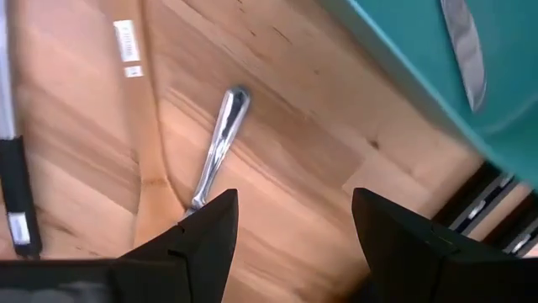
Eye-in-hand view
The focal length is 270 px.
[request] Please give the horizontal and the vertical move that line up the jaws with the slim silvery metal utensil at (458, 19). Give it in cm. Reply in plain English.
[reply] The horizontal and vertical correction to target the slim silvery metal utensil at (458, 19) is 13.3 cm to the right and 7.9 cm up.
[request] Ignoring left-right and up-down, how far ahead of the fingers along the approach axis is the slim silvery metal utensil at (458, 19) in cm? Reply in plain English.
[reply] Along where the gripper points, the separation between its tips and the slim silvery metal utensil at (458, 19) is 13.6 cm.
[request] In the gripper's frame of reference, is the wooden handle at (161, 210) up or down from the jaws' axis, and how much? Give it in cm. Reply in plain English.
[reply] The up/down offset of the wooden handle at (161, 210) from the tool axis, in the gripper frame, is 8.2 cm down.
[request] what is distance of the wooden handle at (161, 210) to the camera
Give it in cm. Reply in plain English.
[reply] The wooden handle at (161, 210) is at a depth of 24.8 cm.
